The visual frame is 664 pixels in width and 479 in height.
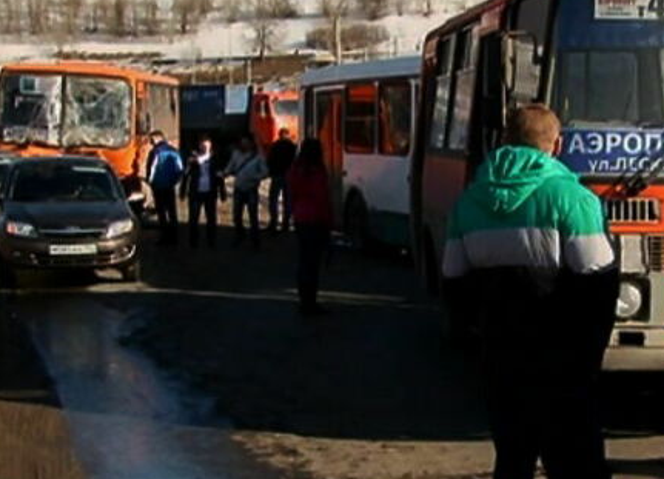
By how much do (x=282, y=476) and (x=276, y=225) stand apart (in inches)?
653

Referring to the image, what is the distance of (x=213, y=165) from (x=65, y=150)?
5.79 meters

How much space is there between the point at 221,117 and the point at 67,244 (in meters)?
36.9

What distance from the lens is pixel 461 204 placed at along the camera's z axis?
5.35 meters

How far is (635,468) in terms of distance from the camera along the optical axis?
26.8 ft

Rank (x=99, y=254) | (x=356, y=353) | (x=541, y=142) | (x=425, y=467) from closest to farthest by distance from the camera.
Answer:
1. (x=541, y=142)
2. (x=425, y=467)
3. (x=356, y=353)
4. (x=99, y=254)

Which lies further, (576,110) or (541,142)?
(576,110)

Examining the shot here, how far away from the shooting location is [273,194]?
78.6 feet

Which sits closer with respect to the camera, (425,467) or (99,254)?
(425,467)

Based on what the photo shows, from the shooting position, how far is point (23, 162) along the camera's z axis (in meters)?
19.1

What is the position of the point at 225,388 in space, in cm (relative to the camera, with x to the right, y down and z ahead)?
(-81, 114, 1100)

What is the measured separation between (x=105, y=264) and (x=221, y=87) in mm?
38016

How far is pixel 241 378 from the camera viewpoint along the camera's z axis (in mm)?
11463

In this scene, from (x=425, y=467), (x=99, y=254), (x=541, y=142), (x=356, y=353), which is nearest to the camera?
(x=541, y=142)

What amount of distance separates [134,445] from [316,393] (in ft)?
6.91

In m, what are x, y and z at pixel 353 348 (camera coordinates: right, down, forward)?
(0.19, 0.97, 12.82)

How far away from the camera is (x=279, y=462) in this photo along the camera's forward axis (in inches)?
339

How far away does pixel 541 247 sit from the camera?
200 inches

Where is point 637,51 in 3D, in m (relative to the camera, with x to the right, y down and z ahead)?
(1.82, -1.12, 8.64)

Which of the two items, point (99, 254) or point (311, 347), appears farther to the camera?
point (99, 254)

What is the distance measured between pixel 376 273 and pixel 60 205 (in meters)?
4.21

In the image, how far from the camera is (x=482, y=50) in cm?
1014

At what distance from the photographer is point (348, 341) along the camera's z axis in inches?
522
